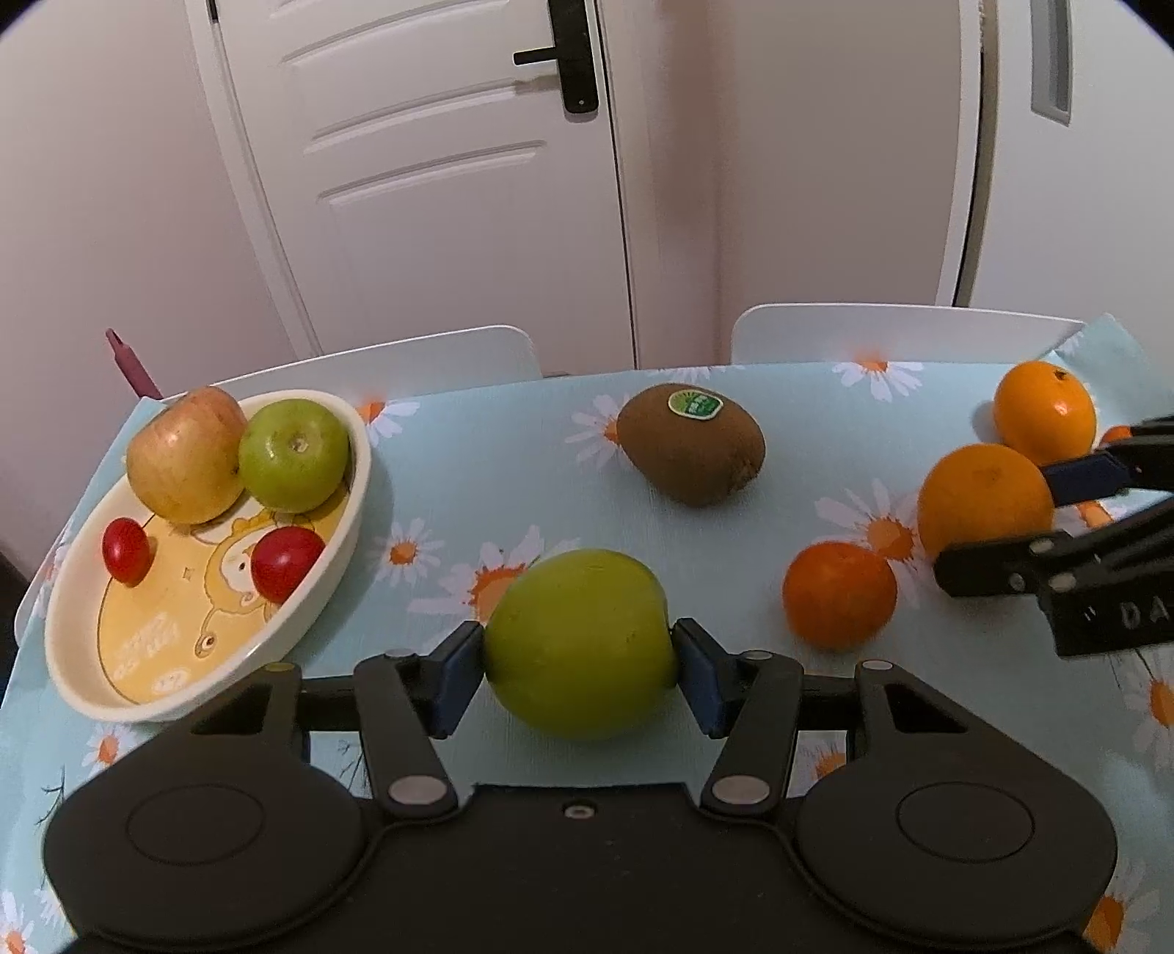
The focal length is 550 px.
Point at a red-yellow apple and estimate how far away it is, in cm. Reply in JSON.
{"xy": [188, 467], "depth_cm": 21.0}
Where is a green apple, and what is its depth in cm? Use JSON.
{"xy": [580, 643], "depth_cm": 12.5}
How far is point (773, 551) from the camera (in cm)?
20.0
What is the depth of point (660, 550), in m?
0.208
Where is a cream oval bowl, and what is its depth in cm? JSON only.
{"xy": [334, 558], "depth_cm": 18.2}
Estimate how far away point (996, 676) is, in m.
0.145
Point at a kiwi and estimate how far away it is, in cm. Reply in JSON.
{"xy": [690, 456], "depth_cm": 20.1}
